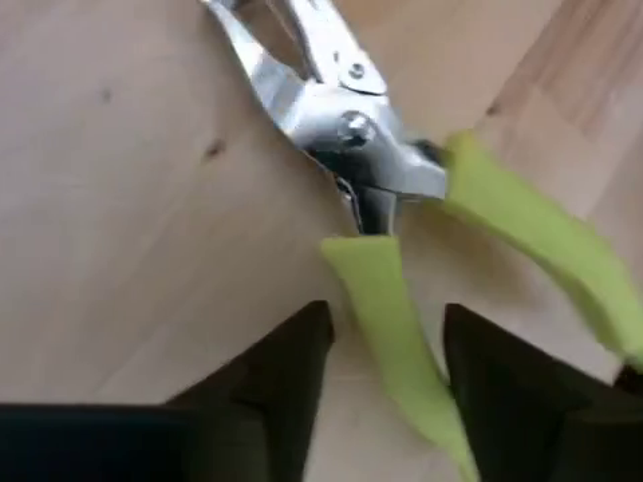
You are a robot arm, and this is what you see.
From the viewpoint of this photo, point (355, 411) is 11.1 cm away.
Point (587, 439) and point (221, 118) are 9.1 cm apart.
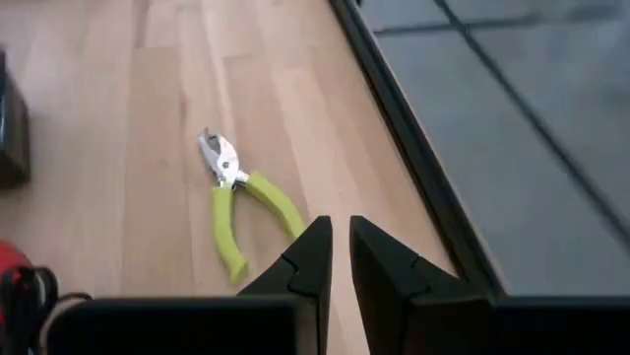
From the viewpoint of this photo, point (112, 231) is 23.5 cm away.
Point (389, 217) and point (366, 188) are 3.1 cm apart.
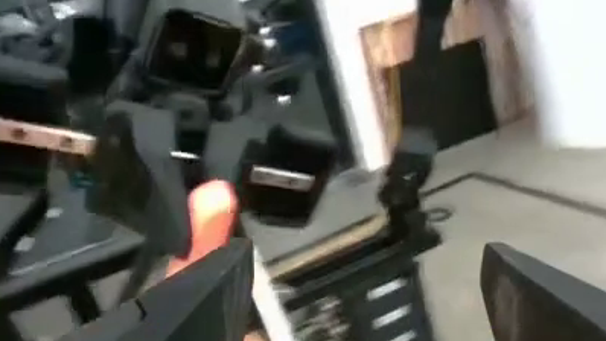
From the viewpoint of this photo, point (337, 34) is 342.2 cm away.
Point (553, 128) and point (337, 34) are 163.1 cm apart.
